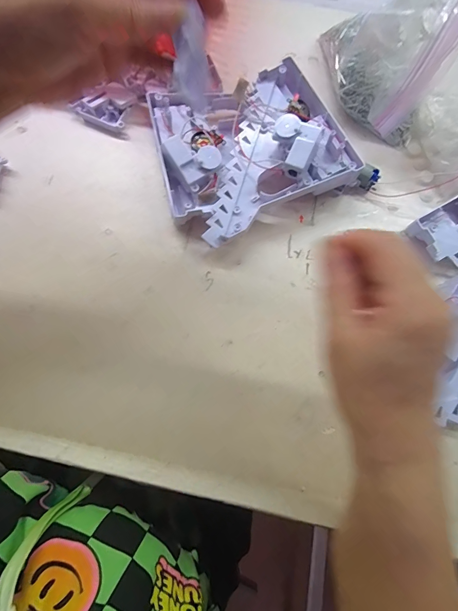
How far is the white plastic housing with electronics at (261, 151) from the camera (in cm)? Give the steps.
Edges: (170, 214), (350, 144)
True span ≈ 18.8 cm
Apparent span = √((350 - 170)² + (214 - 144)²) = 193 px
Focal length ≈ 330 px
Distance from the camera = focal length × true span / apparent span = 330 × 18.8 / 193 = 32.1 cm
